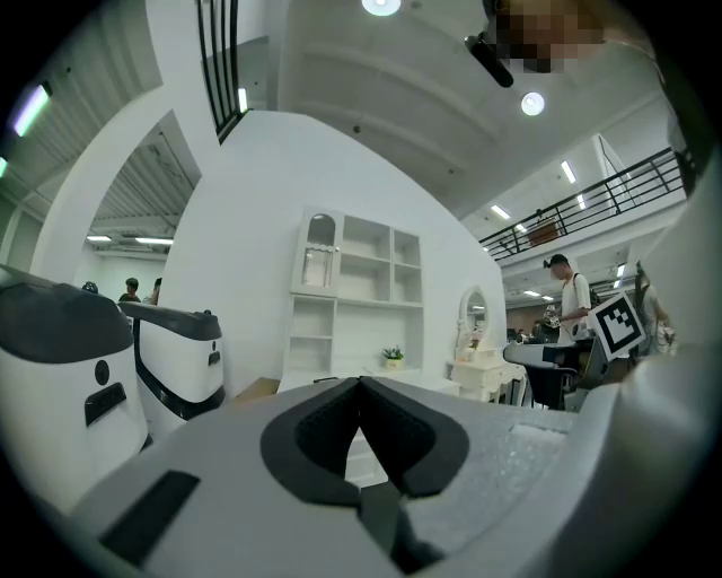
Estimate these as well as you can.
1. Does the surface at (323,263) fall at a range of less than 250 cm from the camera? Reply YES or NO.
YES
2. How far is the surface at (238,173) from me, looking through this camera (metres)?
1.26
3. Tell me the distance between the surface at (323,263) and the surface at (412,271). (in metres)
0.76
